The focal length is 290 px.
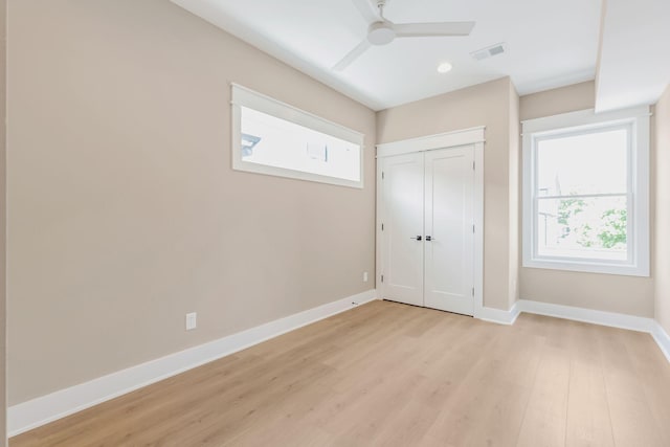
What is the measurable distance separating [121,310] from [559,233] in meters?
4.90

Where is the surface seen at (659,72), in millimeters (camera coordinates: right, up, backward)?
(2868, 1334, -2604)

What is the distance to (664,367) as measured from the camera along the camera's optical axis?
246cm

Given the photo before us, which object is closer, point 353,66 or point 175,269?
point 175,269

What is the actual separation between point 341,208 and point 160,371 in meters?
2.68

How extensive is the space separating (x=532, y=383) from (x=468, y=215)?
6.97 ft

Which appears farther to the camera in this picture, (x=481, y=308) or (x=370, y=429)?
(x=481, y=308)

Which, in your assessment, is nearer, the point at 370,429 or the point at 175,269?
the point at 370,429

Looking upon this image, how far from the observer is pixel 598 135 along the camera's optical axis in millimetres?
3686

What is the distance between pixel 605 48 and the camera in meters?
2.27

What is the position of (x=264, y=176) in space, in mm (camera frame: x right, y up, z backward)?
(-740, 494, -3082)

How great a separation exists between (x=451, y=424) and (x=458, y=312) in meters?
2.34

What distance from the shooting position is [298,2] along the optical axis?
2.41m

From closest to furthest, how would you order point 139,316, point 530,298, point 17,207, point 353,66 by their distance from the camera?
point 17,207 < point 139,316 < point 353,66 < point 530,298

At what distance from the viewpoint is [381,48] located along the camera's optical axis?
3053 mm

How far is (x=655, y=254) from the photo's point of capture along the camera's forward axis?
3240mm

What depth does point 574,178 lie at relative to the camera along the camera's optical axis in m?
3.82

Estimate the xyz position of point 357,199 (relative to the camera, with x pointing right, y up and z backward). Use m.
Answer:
(0.34, 0.36, -4.38)

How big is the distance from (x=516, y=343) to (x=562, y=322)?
111 centimetres

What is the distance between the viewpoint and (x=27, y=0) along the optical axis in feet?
5.81

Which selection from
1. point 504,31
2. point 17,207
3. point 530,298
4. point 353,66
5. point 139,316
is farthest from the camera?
point 530,298

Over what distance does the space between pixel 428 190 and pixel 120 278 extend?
368 cm

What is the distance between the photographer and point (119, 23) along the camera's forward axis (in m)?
2.12
